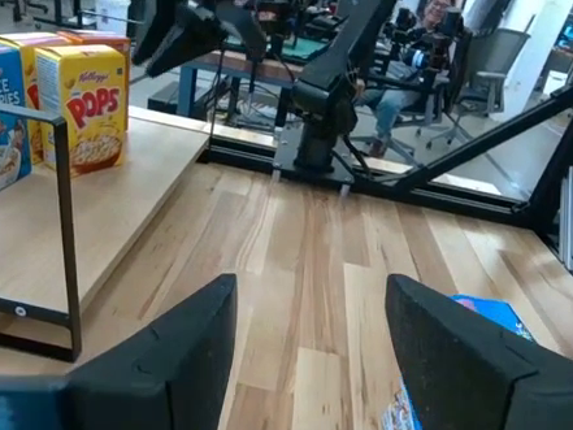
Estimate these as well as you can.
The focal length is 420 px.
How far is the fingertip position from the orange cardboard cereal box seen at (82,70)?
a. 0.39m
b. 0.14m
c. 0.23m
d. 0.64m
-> a. 0.39m
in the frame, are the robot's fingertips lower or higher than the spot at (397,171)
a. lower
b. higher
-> a. lower
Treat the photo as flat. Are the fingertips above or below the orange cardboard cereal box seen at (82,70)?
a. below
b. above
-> a. below
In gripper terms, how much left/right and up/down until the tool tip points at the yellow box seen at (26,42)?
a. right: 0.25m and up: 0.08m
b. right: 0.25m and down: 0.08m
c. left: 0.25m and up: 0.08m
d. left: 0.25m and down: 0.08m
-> c. left: 0.25m and up: 0.08m
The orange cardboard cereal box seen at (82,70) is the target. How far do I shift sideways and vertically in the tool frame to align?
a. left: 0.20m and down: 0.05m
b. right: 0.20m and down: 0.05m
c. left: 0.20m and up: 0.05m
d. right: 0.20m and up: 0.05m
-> c. left: 0.20m and up: 0.05m
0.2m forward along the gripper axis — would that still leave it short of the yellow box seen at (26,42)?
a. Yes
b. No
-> a. Yes
